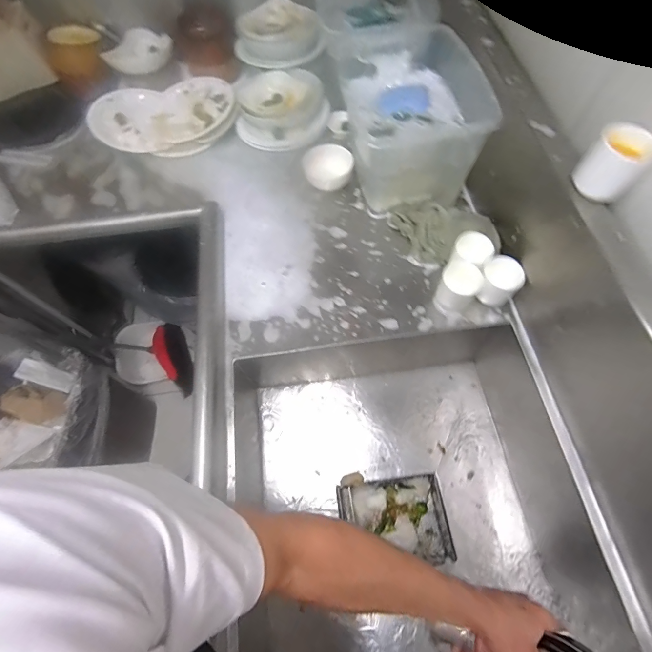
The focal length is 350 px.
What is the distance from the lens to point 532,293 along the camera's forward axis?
576mm

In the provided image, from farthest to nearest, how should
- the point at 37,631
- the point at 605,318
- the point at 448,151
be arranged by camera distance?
the point at 448,151
the point at 605,318
the point at 37,631

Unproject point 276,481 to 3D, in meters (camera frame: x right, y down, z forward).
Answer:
(-0.102, 0.322, 0.726)

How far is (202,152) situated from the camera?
2.878 feet

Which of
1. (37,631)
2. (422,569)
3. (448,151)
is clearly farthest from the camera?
(448,151)

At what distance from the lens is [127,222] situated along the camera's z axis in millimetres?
708

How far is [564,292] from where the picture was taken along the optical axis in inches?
20.86

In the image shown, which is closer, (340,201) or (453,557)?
(453,557)

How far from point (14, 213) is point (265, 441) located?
76.7 centimetres

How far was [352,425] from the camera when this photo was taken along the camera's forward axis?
0.769 m

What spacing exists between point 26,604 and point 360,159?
740mm

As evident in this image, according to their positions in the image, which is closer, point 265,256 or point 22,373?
point 265,256

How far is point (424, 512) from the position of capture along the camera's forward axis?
74.2 centimetres

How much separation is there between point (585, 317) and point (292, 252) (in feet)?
1.689

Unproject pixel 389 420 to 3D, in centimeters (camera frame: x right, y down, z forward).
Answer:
(13.8, 20.8, 77.1)

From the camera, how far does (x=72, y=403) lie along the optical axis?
91.9cm

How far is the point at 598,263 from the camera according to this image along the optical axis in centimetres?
47.4

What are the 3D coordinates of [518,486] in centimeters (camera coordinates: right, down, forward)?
(38.2, 31.9, 70.0)

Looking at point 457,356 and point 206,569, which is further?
point 457,356

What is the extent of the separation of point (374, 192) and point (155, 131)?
582 millimetres

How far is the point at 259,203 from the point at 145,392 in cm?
107.0

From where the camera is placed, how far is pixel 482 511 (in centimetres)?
68.8

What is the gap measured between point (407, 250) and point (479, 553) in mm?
600
